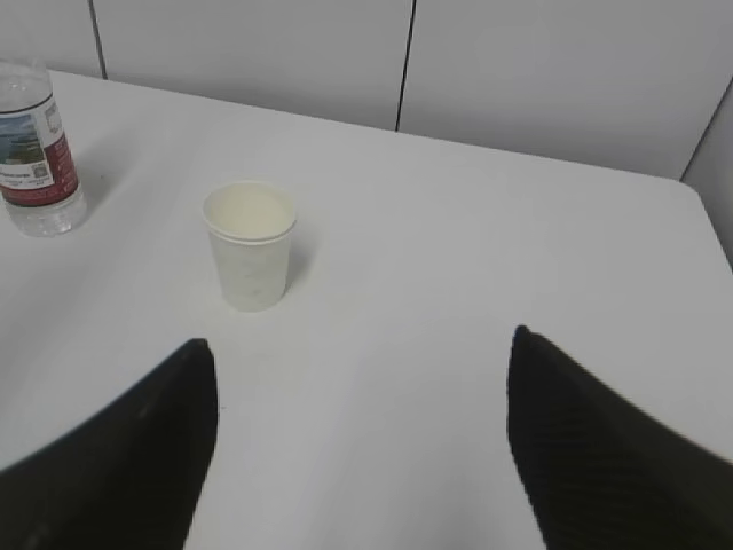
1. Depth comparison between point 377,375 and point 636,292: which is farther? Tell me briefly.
Point 636,292 sits farther back.
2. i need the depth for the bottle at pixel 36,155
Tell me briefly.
I'd estimate 464 millimeters.
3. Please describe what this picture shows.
The picture shows a white cup and a partly visible clear plastic bottle with a printed label on a white table, with two dark gripper fingers in the foreground and pale panels behind.
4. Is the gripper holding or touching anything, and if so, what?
The gripper is not holding or touching any object.
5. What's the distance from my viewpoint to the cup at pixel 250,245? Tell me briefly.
Its depth is about 413 millimeters.
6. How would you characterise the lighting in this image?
Soft, even lighting with faint shadows.
